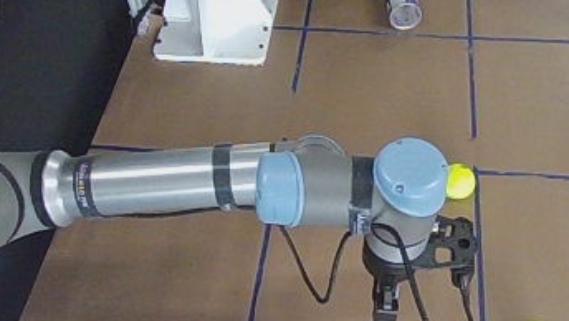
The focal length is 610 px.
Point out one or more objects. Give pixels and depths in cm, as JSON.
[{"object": "clear tennis ball can", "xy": [406, 10], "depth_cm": 149.6}, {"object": "white pedestal column", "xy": [210, 14], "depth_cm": 136.9}]
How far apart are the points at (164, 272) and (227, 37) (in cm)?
60.4
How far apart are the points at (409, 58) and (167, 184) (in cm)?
82.7
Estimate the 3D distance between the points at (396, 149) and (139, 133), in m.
0.85
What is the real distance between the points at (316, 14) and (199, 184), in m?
0.89
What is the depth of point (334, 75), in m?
1.39
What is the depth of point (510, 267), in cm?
111.4
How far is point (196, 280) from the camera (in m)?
1.10
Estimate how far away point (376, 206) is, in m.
0.61
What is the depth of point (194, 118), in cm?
131.6
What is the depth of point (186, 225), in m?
1.16
